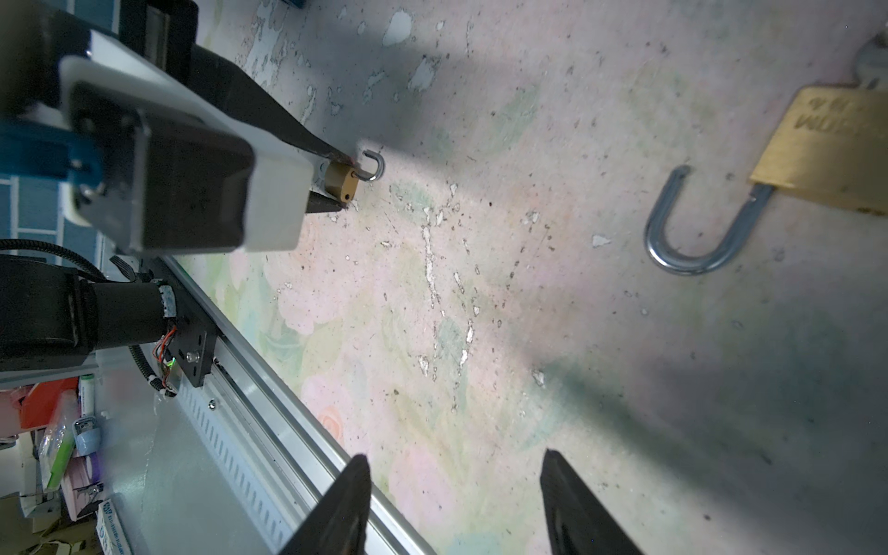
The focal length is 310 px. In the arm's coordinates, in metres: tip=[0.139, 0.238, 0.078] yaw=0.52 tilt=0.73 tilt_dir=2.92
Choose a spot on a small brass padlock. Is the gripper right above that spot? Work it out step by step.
Small brass padlock: at (821, 153)
Spot straight below the gripper: (524, 402)
Error right in the image ~ 0.093 m
Error up in the image ~ 0.087 m
Image right, in the arm's axes = (cos(yaw), sin(yaw)) = (cos(0.52), sin(0.52)) = (0.868, 0.497)
Image up, in the arm's axes = (-sin(yaw), cos(yaw)) = (-0.497, 0.868)
Move = error right * image right + error up * image up = 0.093 * (0.868, 0.497) + 0.087 * (-0.497, 0.868) = (0.037, 0.122) m
Target = tip + move = (0.139, 0.238) + (0.037, 0.122) = (0.176, 0.360) m
Distance to move = sqrt(0.037**2 + 0.122**2) = 0.127 m
Lined up (within 0.02 m)? 0.127 >= 0.02, so no
